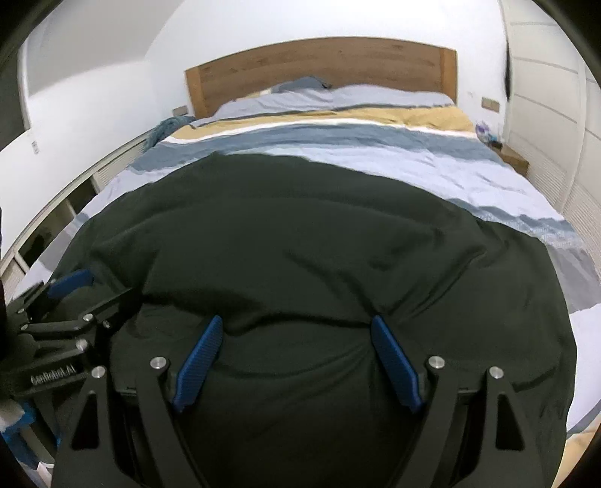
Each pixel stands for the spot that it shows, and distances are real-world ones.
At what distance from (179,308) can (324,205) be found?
9.3 cm

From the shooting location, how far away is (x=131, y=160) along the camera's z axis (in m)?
1.359

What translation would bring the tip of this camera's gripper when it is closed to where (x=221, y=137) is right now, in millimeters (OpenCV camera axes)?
(-349, -565, 797)

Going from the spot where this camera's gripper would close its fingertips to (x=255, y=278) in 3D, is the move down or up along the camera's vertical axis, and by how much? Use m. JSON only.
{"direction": "up", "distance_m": 0.025}

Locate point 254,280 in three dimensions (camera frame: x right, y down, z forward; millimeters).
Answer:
(-20, 12, 105)

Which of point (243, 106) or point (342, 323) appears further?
point (243, 106)

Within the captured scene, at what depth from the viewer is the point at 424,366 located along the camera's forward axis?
67mm

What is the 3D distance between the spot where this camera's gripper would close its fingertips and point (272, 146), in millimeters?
689

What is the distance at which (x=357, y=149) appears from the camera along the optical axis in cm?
59.8

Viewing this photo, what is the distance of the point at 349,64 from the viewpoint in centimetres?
101.6

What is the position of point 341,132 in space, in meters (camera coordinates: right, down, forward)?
(0.159, -0.436, 0.746)

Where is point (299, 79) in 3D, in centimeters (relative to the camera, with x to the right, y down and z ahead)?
(1.0, -106.1, 112.9)

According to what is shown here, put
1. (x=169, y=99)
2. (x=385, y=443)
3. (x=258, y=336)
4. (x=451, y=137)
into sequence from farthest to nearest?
1. (x=169, y=99)
2. (x=451, y=137)
3. (x=258, y=336)
4. (x=385, y=443)

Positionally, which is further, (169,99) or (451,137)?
(169,99)

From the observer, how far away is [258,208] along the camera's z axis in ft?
0.397

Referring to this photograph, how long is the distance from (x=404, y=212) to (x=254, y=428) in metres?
0.133

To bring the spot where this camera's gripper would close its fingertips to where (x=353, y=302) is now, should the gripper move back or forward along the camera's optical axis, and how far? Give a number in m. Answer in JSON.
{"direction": "back", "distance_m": 0.026}

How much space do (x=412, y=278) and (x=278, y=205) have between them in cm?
7.9

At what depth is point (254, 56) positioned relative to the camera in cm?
107.4

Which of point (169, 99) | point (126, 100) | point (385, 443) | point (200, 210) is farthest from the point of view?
point (169, 99)

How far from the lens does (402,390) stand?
0.220 feet

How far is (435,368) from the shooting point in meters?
0.064

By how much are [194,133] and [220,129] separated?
0.591 ft

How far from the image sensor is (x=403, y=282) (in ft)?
0.348

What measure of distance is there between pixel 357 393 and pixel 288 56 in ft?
5.267

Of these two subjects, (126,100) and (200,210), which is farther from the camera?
(126,100)

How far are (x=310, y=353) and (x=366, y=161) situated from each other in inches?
21.33
